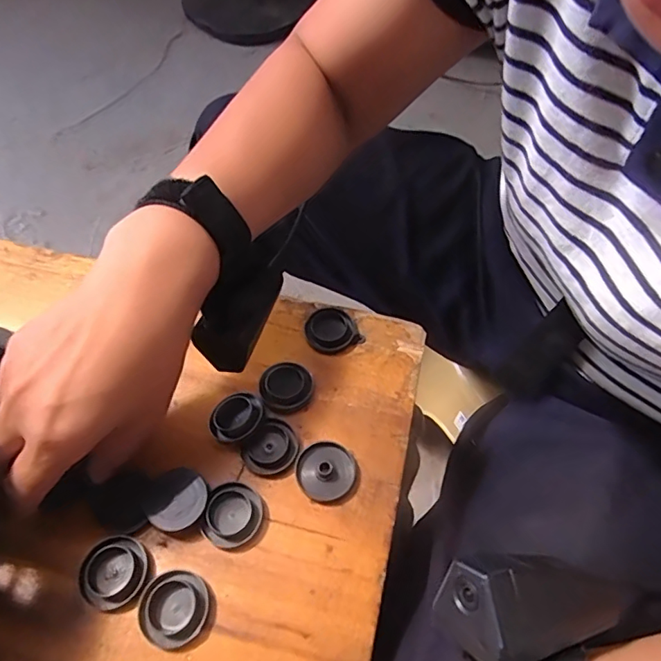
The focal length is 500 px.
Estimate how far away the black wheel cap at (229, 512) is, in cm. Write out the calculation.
Edge pixels: (233, 482), (233, 549)
Physical size ~ 3.6 cm
Size in the image = 549 - 482 = 67 px
Depth = focal length * physical size / size in the image = 500 * 3.6 / 67 = 26.9 cm
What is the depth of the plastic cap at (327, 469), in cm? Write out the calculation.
Edge pixels: (295, 473), (358, 473)
Physical size ~ 3.5 cm
Size in the image = 358 - 295 = 63 px
Depth = focal length * physical size / size in the image = 500 * 3.5 / 63 = 27.8 cm
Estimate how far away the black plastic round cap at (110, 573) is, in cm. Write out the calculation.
Edge pixels: (115, 536), (115, 611)
Physical size ~ 3.7 cm
Size in the image = 611 - 536 = 75 px
Depth = focal length * physical size / size in the image = 500 * 3.7 / 75 = 24.7 cm
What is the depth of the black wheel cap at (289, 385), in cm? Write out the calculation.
Edge pixels: (259, 388), (314, 388)
Physical size ~ 3.4 cm
Size in the image = 314 - 259 = 55 px
Depth = focal length * physical size / size in the image = 500 * 3.4 / 55 = 30.9 cm
